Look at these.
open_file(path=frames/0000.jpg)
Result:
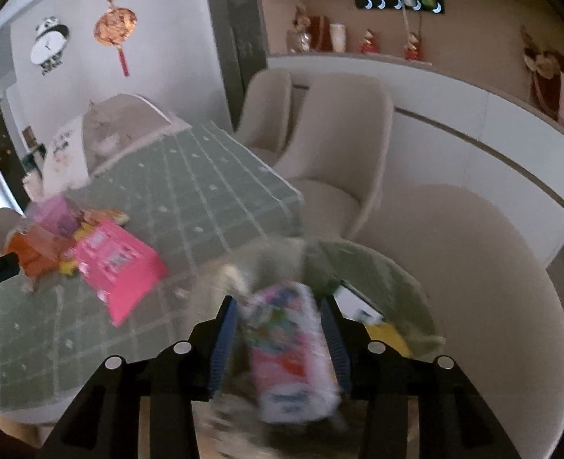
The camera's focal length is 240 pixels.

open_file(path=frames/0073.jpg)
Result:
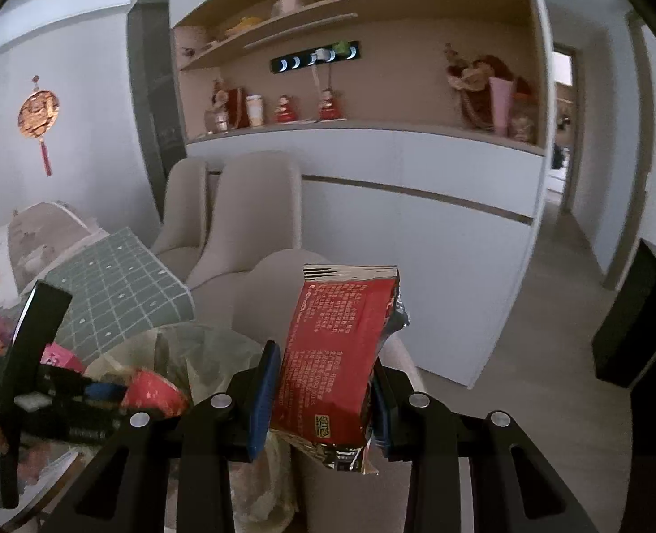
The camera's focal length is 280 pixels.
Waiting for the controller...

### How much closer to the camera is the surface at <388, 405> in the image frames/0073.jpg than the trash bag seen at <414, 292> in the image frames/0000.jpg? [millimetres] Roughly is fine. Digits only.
130

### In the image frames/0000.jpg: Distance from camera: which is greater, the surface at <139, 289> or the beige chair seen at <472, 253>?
surface at <139, 289>

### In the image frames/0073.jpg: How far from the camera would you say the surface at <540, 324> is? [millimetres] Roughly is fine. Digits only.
1228

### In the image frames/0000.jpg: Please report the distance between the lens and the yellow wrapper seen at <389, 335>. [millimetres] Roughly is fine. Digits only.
194

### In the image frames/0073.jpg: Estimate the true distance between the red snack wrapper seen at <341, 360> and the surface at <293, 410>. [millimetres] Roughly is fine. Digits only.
26

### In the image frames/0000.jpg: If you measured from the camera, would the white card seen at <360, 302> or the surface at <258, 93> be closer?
white card seen at <360, 302>

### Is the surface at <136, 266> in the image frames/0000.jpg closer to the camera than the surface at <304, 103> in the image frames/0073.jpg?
yes

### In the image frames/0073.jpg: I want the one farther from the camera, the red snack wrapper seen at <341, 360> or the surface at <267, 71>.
surface at <267, 71>

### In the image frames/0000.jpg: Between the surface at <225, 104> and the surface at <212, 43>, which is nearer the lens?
surface at <212, 43>

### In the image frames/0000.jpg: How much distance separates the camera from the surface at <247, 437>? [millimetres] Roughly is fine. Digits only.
102

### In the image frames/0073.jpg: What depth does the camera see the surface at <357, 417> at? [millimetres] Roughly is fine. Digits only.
85

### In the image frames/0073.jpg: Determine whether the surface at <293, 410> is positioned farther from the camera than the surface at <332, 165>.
no

